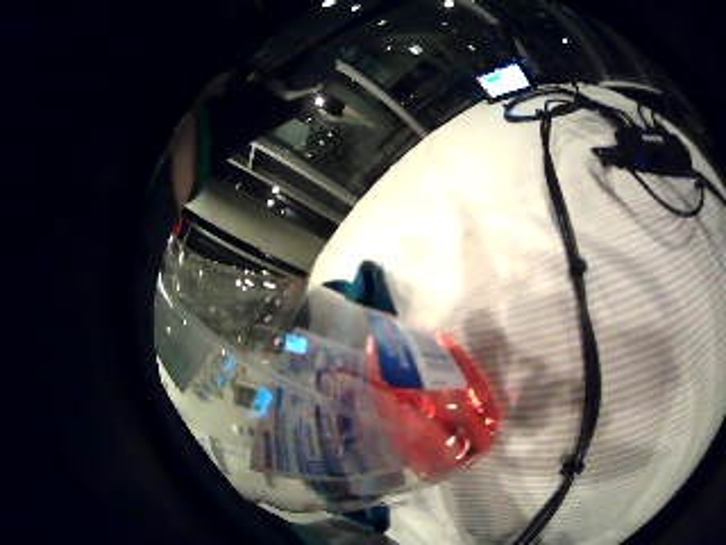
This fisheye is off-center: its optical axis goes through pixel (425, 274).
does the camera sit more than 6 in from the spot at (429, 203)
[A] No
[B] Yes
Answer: B
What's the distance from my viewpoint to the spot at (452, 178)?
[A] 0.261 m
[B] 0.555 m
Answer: A
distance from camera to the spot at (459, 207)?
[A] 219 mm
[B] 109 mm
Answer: A
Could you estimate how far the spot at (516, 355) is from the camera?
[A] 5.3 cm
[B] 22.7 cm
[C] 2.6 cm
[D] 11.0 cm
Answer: D
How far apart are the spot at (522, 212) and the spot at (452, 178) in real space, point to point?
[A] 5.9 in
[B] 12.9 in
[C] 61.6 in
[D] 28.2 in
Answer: A
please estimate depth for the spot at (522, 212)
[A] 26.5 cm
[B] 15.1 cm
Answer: B
